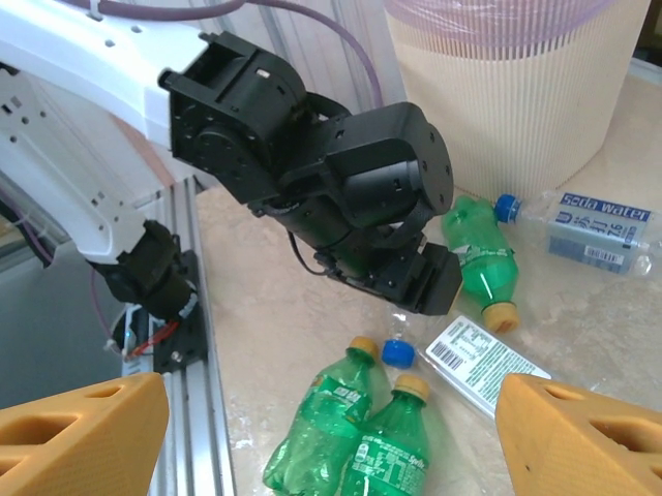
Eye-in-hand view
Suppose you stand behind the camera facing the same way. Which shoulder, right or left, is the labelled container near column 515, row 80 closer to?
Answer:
right
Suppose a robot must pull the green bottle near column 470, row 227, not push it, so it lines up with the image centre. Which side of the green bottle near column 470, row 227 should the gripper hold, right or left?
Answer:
left
